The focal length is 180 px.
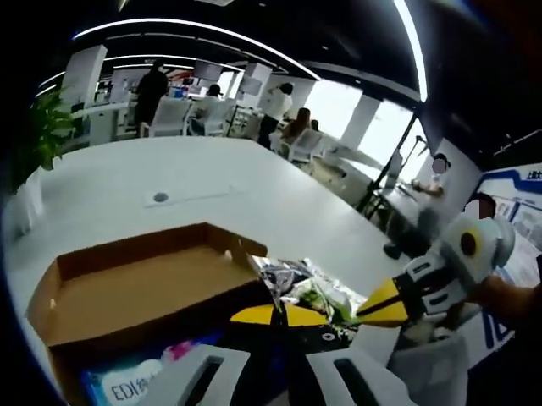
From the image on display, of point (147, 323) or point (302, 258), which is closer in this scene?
point (147, 323)

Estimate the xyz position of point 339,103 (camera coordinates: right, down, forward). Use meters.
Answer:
(1.548, -3.116, 3.791)

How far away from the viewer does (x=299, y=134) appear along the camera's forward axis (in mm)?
2236

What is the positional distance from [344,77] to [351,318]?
5.227m

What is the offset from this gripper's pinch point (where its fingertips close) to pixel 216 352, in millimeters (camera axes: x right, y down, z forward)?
(-22, -1, -73)

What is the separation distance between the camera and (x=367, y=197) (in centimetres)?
94.9

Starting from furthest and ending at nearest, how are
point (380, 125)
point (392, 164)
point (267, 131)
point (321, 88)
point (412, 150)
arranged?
point (321, 88) → point (380, 125) → point (267, 131) → point (412, 150) → point (392, 164)

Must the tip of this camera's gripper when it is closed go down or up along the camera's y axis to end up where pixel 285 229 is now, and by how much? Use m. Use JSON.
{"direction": "up", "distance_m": 0.030}

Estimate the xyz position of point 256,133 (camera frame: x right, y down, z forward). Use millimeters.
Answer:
(-548, -1992, 3660)

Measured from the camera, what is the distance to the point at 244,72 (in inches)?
157.22

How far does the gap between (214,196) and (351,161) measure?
2280 millimetres

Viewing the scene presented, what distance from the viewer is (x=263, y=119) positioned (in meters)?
2.826

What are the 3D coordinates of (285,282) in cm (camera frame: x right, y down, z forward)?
(0.5, 5.1, 14.6)

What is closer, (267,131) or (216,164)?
(216,164)

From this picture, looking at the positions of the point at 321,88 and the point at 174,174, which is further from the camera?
the point at 321,88

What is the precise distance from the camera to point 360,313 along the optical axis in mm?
144

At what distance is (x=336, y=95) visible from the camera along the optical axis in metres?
3.742

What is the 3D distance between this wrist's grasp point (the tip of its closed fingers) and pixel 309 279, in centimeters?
4.7

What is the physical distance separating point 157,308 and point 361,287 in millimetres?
410

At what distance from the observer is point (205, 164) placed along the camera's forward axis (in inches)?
23.45

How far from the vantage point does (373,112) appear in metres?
3.310

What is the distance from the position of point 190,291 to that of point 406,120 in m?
4.679

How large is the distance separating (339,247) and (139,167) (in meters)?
0.675

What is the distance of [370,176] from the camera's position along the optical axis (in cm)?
192.4

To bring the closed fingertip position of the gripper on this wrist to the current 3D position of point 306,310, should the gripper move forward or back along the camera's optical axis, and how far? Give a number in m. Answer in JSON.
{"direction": "back", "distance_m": 0.029}

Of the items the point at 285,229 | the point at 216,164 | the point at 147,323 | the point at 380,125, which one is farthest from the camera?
the point at 380,125

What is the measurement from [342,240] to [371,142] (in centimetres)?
415.6
